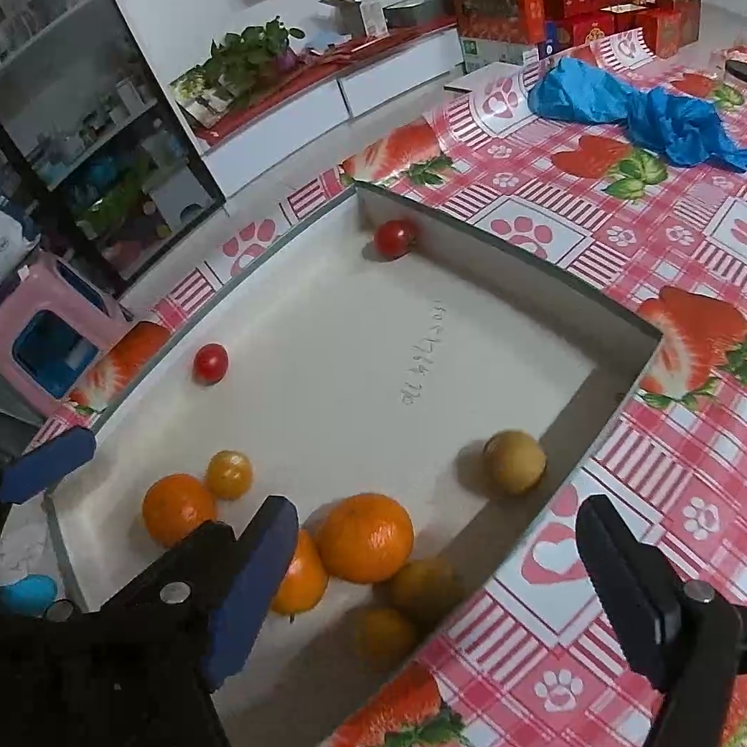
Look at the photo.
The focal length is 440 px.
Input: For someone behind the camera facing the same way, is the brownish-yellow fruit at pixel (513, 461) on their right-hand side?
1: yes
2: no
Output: 1: yes
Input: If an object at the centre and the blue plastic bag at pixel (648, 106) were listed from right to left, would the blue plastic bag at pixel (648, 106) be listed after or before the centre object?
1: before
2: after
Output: 1: before
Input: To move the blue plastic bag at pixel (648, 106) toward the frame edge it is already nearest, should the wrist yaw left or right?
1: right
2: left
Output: 2: left
